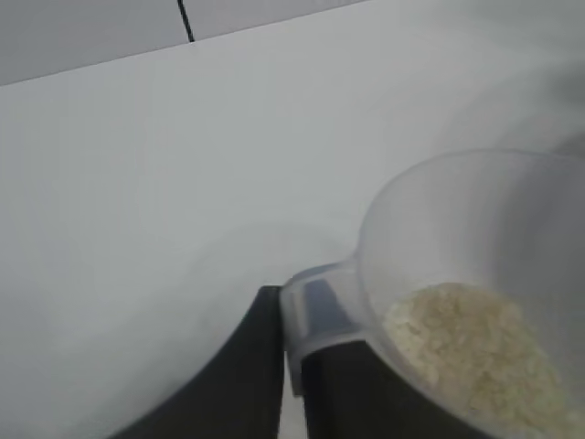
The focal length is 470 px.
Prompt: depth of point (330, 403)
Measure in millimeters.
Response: 70 millimeters

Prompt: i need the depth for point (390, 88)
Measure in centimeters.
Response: 28.6 centimeters

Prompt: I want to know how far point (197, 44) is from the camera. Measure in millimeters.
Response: 352 millimeters

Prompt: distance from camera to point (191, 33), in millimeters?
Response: 354 millimeters

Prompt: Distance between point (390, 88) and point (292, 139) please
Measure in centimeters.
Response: 7.1 centimeters

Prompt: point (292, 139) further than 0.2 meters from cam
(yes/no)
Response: yes

